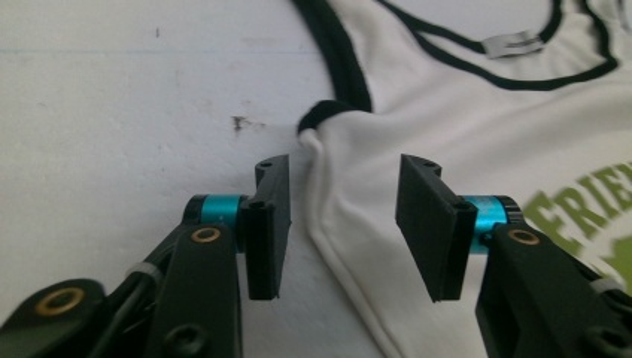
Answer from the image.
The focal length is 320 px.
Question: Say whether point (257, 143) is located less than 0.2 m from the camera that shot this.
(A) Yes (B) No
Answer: A

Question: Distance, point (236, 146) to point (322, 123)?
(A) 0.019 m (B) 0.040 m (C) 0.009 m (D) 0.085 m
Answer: B

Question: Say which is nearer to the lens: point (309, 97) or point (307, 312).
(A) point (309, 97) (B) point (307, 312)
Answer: B

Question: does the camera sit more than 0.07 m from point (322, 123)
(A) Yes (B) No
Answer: A

